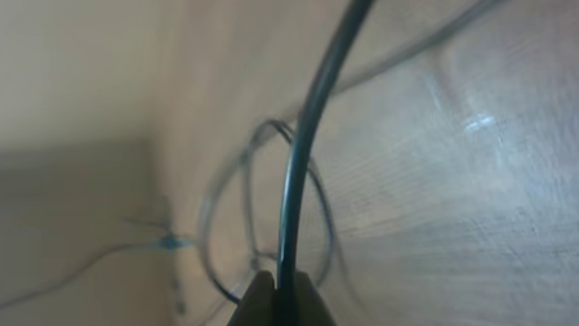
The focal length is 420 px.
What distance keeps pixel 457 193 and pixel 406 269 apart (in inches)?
2.03

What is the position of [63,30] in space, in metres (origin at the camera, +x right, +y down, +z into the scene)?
(-0.337, -0.198, 0.605)

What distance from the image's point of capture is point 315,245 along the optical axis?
275mm

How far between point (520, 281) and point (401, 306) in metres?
0.071

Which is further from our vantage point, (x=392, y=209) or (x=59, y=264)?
(x=59, y=264)

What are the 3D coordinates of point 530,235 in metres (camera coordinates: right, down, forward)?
(0.077, 0.023, 0.136)

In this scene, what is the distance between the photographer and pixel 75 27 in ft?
1.986

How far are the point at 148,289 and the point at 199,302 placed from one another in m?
0.404

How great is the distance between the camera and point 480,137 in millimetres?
147

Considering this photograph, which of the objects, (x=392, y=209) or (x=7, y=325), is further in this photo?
(x=7, y=325)

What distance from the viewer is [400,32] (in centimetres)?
17.6

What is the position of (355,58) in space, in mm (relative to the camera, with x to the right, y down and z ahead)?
(33, -52, 208)

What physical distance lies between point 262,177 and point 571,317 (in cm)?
24.6

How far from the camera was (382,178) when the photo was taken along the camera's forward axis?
0.661 ft

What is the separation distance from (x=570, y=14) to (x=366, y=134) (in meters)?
0.106

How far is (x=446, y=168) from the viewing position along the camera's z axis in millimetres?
164

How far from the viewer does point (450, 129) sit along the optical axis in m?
0.159

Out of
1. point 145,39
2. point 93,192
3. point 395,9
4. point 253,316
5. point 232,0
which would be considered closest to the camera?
point 253,316

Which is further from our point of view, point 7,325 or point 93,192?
point 93,192

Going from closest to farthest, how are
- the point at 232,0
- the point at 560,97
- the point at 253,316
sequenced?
the point at 253,316, the point at 560,97, the point at 232,0

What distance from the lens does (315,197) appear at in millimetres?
267

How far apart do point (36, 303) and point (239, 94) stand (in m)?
0.842

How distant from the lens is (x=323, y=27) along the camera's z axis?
0.232 meters
